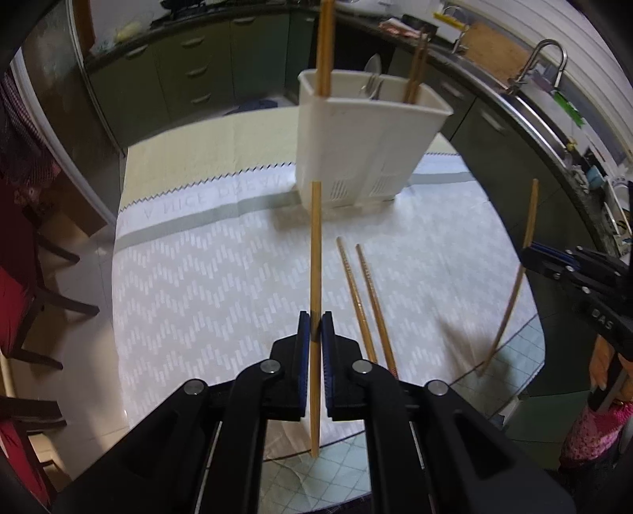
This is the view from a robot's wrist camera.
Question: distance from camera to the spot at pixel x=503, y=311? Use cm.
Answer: Close to 27.3 centimeters.

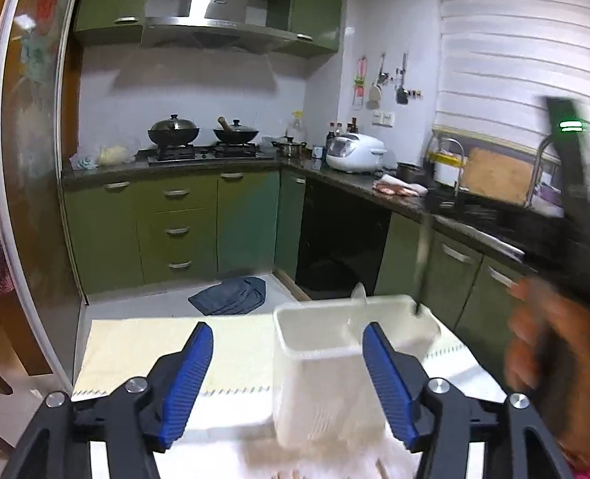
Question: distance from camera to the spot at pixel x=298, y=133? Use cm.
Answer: Close to 227.3 centimeters.

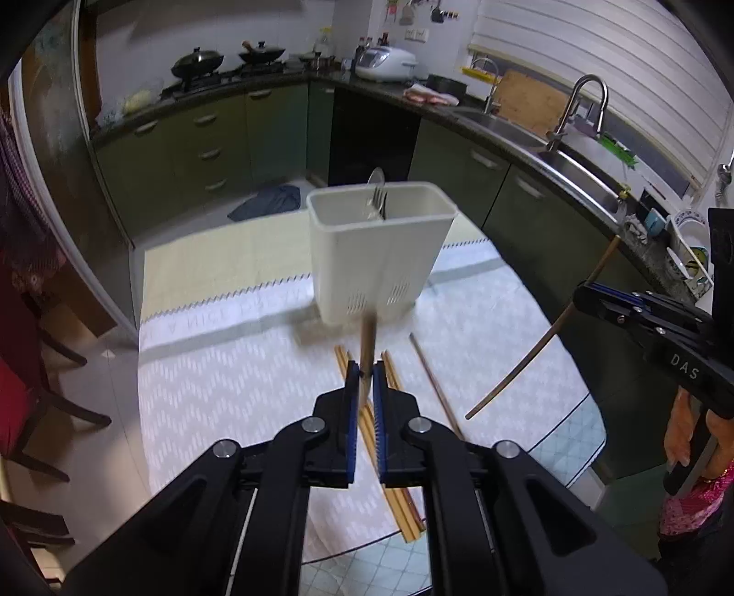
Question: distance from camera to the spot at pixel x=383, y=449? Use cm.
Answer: Close to 7.2 centimeters.

